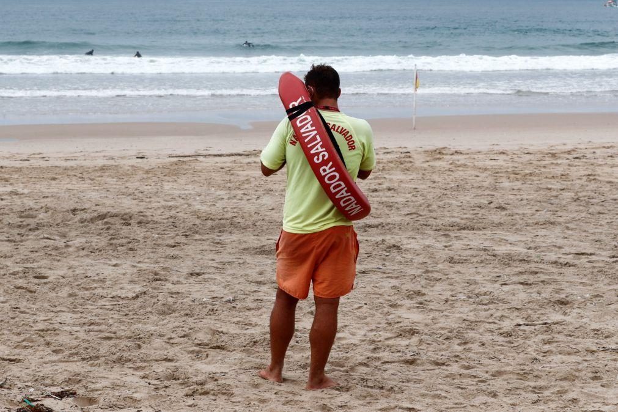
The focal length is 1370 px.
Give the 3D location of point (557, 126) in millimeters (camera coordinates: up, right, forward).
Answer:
(1551, 4864, 26859)

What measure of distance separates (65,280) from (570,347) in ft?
12.5

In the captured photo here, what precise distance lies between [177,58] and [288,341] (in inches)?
2192

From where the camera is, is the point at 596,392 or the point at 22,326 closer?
the point at 596,392

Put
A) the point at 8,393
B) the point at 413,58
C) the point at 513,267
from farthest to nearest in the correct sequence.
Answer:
the point at 413,58, the point at 513,267, the point at 8,393

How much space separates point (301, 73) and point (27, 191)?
41.1m

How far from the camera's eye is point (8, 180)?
1606 cm

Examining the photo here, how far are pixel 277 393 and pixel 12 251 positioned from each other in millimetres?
4852

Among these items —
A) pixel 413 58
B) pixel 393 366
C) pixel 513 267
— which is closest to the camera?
pixel 393 366

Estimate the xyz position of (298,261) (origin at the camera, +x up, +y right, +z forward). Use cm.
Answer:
(-26, -5, 651)

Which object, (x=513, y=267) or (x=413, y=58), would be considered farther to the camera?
(x=413, y=58)

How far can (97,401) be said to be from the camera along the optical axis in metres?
6.41

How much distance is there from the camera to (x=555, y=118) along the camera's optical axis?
2927 centimetres

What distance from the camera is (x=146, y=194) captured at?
14742 mm

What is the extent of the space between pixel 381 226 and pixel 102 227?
8.59 ft

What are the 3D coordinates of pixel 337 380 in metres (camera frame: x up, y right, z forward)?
(-0.92, 0.15, 7.21)

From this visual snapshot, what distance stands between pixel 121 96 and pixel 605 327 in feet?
94.7

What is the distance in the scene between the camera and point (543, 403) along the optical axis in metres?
6.74

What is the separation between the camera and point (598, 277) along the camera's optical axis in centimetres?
1032

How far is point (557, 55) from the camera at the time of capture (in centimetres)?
7200

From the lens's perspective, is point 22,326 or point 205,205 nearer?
point 22,326

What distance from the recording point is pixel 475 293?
9.70 m

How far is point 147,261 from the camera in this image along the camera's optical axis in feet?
35.9
